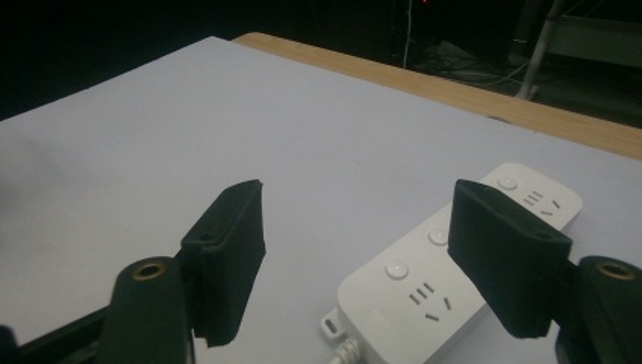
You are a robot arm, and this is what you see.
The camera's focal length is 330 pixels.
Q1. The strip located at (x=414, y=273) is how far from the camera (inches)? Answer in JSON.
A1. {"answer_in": 8.3}

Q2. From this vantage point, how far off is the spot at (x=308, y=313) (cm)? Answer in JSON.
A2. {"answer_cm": 23.2}

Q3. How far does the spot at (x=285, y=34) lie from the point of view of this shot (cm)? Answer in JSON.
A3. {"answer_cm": 120.1}

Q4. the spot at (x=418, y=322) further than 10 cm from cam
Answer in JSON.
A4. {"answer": true}

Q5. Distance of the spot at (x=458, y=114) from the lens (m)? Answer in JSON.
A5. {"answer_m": 0.382}

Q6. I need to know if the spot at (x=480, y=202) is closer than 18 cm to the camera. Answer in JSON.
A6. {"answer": true}

